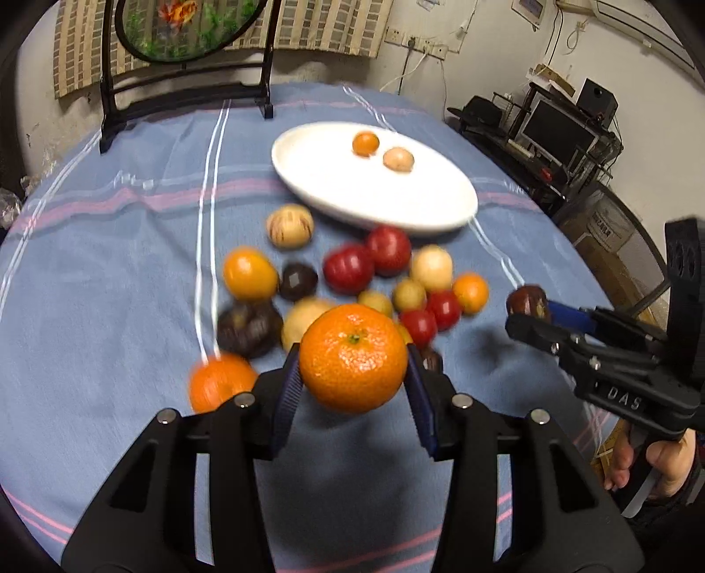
An arrow drawn on the photo from the orange seen at (x=353, y=351) to the monitor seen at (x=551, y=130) points which way horizontally, right or left?
(a) right
(b) left
(a) right

To push the monitor off the farther of the photo's left and right edges, which side of it do I poke, left or right?
(a) right
(b) left
(a) right

Moving straight at a fixed speed, which of the orange seen at (x=353, y=351) or the monitor would take the camera fewer seconds to touch?
(a) the monitor
(b) the orange
(b) the orange

If pixels are streamed from the bottom row upward, does the monitor arrive after the orange seen at (x=353, y=351)?
(a) yes
(b) no
(a) yes

